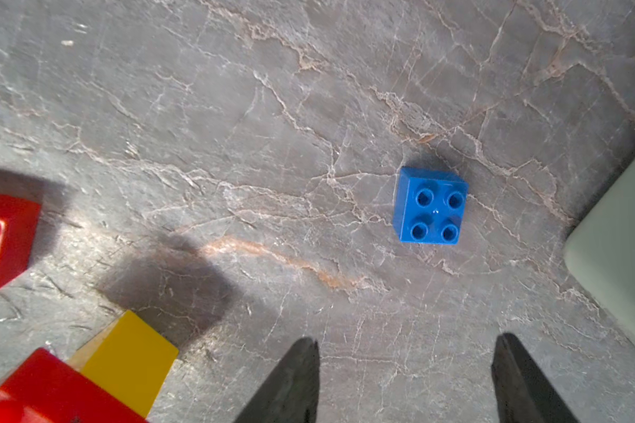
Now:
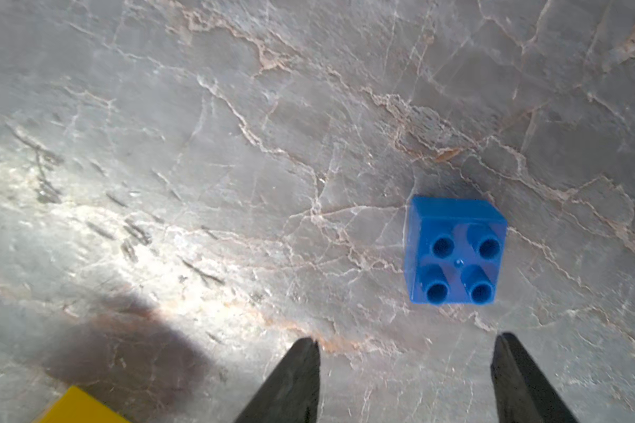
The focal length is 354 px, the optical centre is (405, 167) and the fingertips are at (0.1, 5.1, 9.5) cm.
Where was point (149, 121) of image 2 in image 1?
[215, 101]
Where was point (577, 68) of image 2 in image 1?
[517, 82]
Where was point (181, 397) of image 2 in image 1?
[214, 322]
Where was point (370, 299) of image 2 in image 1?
[366, 246]
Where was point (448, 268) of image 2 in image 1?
[426, 215]
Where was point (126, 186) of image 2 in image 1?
[192, 149]
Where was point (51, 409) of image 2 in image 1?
[109, 331]
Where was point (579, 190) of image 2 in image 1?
[518, 168]
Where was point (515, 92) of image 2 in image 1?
[475, 96]
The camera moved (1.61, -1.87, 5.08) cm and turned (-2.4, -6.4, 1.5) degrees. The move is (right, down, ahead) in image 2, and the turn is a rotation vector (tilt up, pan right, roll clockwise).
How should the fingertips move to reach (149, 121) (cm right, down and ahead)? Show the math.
Match in image 1: (215, 101)
Lens distortion: small
Without the rotation = (215, 101) rotated by (2.4, 6.4, -1.5) degrees = (260, 94)
Parallax in x = 260 − 149 = 111 px
Pixels from centre = 260 − 405 = -145 px
Depth = (focal length × move right − pixels from centre × move ahead) ÷ parallax = (354 × 1.61 − (-145) × 5.08) ÷ 111 = (569.94 − (-736.6)) ÷ 111 = 1306.54 ÷ 111 = 11.8 cm
Right of the camera = (x − centre x) × depth ÷ focal length = (149 − 405) × 11.8 ÷ 354 = -8.5 cm
Down from the camera = (y − centre y) × depth ÷ focal length = (121 − 167) × 11.8 ÷ 354 = -1.5 cm
Offset = (right, down, depth) − fingertips = (-8.5, -1.5, 11.8) − (0.1, 5.1, 9.5) = (-8.6, -6.6, 2.3) cm
Between the fingers? no
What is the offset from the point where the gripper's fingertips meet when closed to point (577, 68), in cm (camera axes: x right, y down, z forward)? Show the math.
Match in image 1: (517, 82)
Lens distortion: small
Without the rotation = (517, 82) rotated by (2.4, 6.4, -1.5) degrees = (561, 58)
Parallax in x = 561 − 577 = -16 px
Pixels from centre = 561 − 405 = 156 px
Depth = (focal length × move right − pixels from centre × move ahead) ÷ parallax = (354 × 1.61 − 156 × 5.08) ÷ (-16) = (569.94 − 792.48) ÷ (-16) = -222.54 ÷ (-16) = 13.9 cm
Right of the camera ≈ 6.8 cm
Down from the camera ≈ -3.6 cm
Offset = (right, down, depth) − fingertips = (6.8, -3.6, 13.9) − (0.1, 5.1, 9.5) = (6.7, -8.7, 4.4) cm
Between the fingers? no
